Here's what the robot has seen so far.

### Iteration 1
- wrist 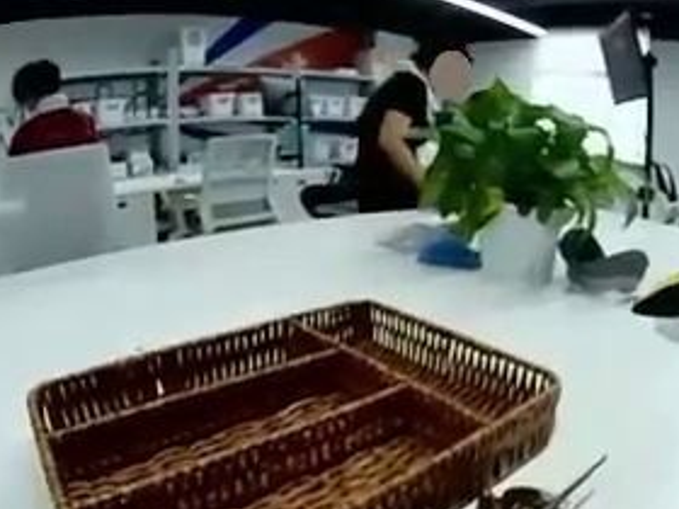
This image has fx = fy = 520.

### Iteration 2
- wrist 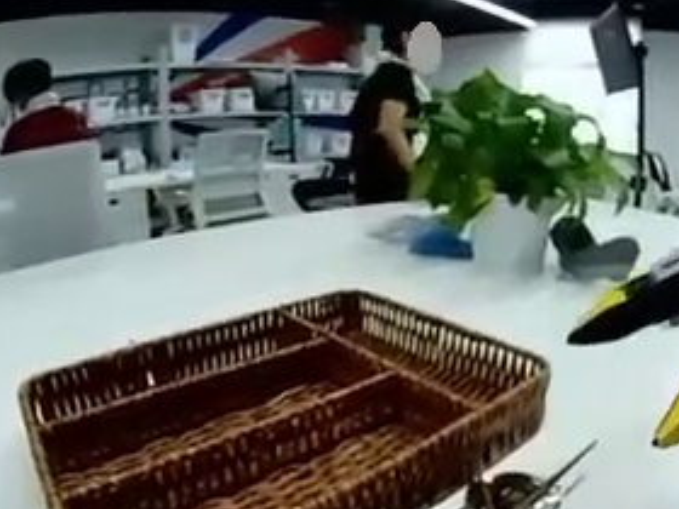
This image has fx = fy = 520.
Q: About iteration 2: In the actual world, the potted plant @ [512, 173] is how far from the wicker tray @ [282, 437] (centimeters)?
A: 56
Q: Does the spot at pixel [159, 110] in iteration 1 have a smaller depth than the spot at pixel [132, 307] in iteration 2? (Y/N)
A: N
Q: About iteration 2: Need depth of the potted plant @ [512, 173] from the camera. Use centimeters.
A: 73
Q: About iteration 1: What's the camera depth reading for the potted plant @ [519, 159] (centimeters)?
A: 72
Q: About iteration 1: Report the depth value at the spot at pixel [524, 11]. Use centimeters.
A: 434
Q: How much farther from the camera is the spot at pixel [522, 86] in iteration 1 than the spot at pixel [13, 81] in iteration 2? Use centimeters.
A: 299
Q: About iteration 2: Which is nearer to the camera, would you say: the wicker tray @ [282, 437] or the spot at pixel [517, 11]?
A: wicker tray @ [282, 437]
